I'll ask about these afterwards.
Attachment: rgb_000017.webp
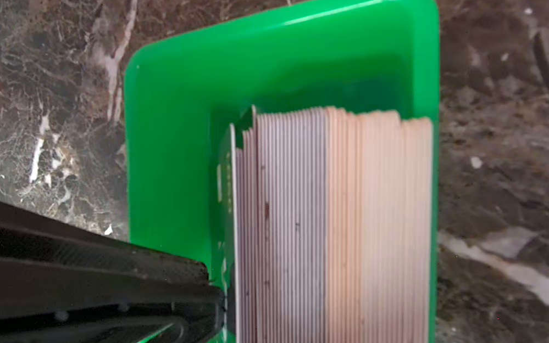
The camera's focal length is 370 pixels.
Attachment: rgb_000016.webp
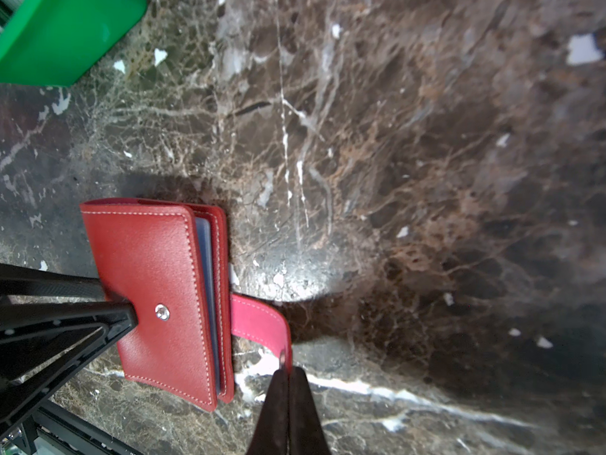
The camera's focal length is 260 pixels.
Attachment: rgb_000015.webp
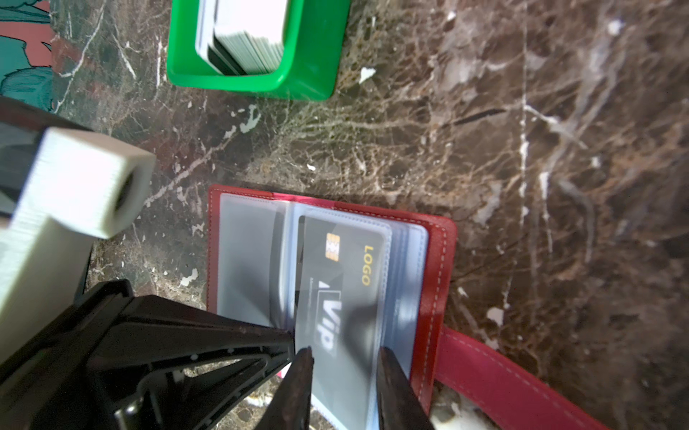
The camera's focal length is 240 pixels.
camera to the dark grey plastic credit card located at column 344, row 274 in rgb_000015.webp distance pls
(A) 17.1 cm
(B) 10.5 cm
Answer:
(B)
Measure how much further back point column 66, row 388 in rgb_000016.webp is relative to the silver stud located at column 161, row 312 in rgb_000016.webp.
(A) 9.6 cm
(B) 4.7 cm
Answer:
(A)
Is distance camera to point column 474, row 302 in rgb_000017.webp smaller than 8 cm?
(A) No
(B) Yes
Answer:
(A)
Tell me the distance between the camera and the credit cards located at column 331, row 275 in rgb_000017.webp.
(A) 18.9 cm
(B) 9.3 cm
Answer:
(B)
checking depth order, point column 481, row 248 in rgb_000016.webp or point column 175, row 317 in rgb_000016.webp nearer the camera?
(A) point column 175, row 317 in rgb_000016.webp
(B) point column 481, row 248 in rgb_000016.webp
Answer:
(B)
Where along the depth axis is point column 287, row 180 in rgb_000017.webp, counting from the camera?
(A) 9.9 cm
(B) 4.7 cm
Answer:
(A)
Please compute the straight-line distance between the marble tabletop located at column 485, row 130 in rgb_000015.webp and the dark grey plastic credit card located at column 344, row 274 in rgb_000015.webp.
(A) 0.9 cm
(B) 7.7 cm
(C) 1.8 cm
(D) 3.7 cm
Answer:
(B)
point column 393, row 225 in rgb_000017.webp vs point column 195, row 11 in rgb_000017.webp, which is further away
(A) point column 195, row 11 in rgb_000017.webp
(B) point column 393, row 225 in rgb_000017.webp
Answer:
(A)
